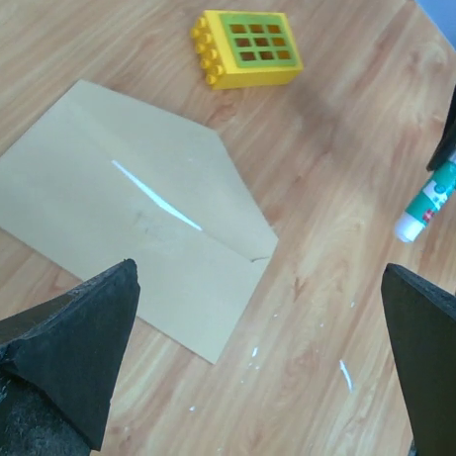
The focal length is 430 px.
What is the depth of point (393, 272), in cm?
13.9
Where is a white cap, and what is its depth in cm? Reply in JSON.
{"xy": [409, 228], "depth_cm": 30.8}
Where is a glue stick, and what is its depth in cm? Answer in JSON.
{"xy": [426, 204], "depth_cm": 30.5}
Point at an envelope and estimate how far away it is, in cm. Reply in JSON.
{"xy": [115, 186], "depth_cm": 33.8}
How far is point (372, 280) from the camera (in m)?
0.466
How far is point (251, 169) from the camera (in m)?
0.414
